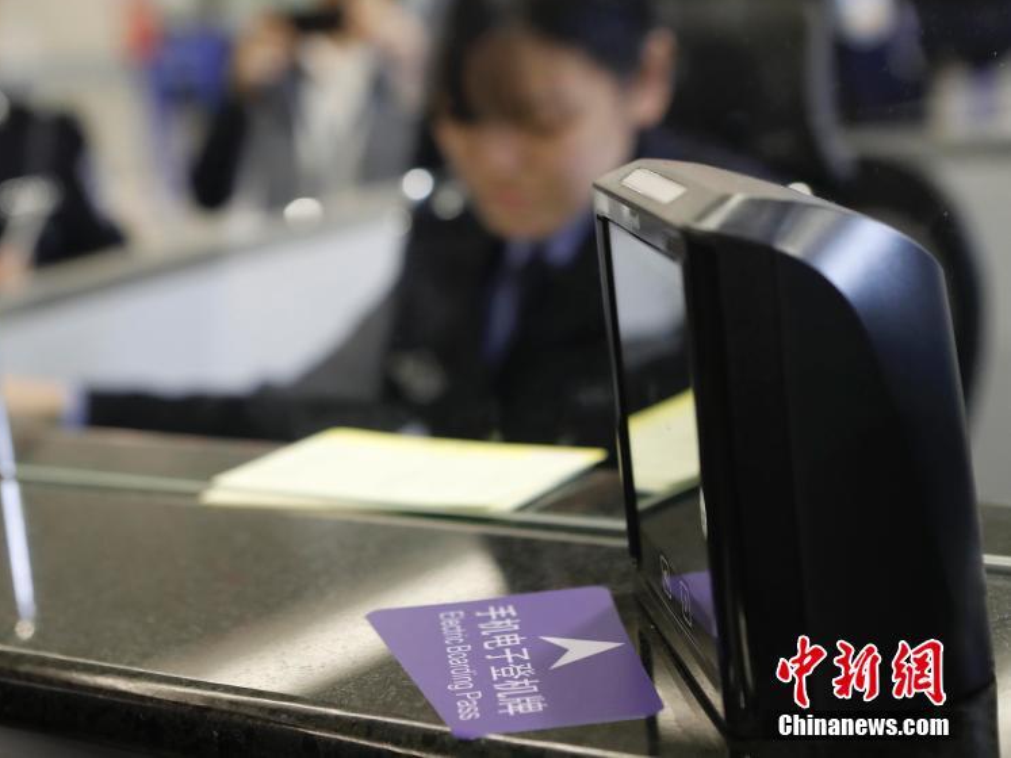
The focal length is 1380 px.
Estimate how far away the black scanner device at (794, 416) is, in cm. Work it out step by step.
Opposite edges: (765, 180), (827, 742)
Actual size ≈ 17.9 cm
Size in pixels = √((827 − 765)² + (742 − 180)²) = 565 px
Depth = focal length × actual size / size in pixels = 1380 × 17.9 / 565 = 43.7 cm
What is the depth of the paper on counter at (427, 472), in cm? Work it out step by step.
Opposite edges: (203, 500), (603, 452)
Actual size ≈ 23.8 cm
Size in pixels = √((603 − 203)² + (500 − 452)²) = 403 px
Depth = focal length × actual size / size in pixels = 1380 × 23.8 / 403 = 81.5 cm
